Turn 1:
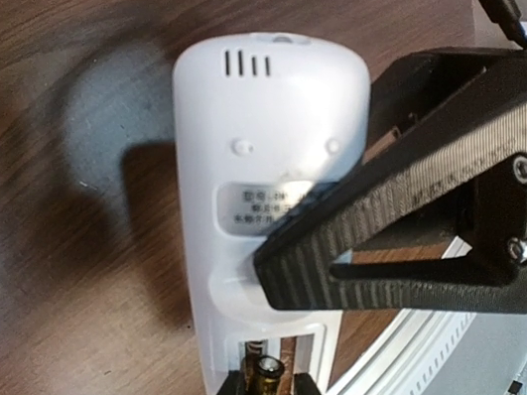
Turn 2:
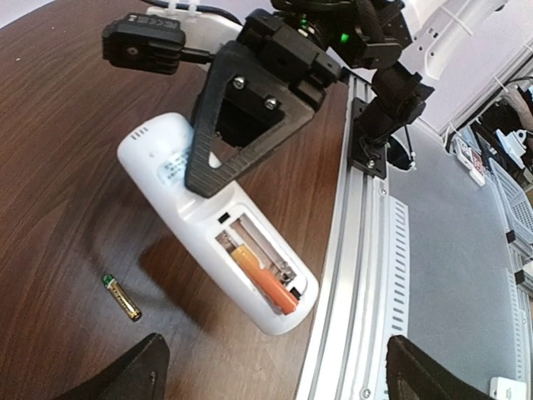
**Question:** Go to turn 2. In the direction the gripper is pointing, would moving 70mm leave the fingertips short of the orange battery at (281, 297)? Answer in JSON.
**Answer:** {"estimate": false}

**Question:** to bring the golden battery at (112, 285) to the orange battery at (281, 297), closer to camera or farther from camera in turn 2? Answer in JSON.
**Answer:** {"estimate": "closer"}

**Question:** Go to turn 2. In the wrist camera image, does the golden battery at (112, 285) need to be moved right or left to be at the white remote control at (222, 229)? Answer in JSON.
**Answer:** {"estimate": "right"}

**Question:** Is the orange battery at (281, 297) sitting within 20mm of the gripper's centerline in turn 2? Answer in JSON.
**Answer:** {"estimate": true}

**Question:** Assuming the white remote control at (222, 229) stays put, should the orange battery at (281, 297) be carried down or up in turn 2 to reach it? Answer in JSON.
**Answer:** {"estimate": "up"}

